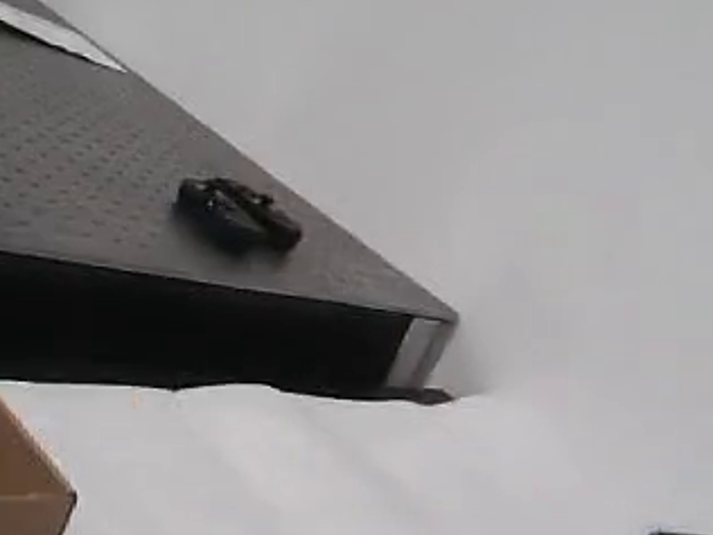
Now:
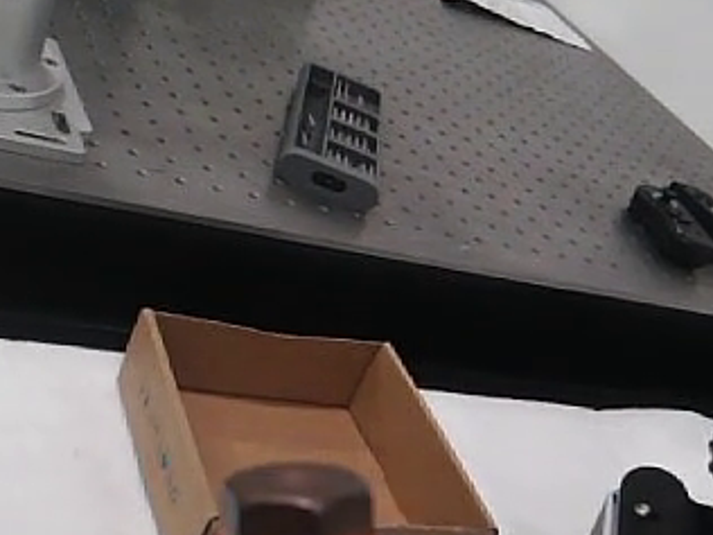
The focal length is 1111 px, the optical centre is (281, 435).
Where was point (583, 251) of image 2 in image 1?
[137, 237]
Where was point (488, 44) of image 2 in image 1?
[18, 56]
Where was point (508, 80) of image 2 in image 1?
[43, 88]
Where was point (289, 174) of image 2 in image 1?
out of view
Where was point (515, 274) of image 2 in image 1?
[69, 255]
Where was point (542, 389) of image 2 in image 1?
[115, 376]
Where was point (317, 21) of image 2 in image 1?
out of view
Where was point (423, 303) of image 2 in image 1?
out of view
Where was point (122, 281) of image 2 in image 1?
out of view
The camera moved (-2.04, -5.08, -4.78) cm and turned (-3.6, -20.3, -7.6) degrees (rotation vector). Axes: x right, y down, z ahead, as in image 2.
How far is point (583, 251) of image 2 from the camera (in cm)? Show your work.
In image 1: (137, 237)
Lens distortion: small
With the camera's turn undone = (137, 237) rotated by (3.6, 20.3, 7.6) degrees = (569, 167)
Shift in y = 167 - 251 = -84 px
Pixels from centre = 167 - 435 = -268 px
Depth = (focal length * move down - pixels from centre * move ahead) / shift = (1111 * (-5.08) - (-268) * (-4.78)) / (-84) = (-5643.88 - 1281.04) / (-84) = -6924.92 / (-84) = 82.4 cm
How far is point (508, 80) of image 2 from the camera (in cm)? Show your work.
In image 1: (43, 88)
Lens distortion: small
With the camera's turn undone = (43, 88) rotated by (3.6, 20.3, 7.6) degrees = (493, 9)
Shift in y = 9 - 80 = -71 px
Pixels from centre = 9 - 435 = -426 px
Depth = (focal length * move down - pixels from centre * move ahead) / shift = (1111 * (-5.08) - (-426) * (-4.78)) / (-71) = (-5643.88 - 2036.28) / (-71) = -7680.16 / (-71) = 108.2 cm
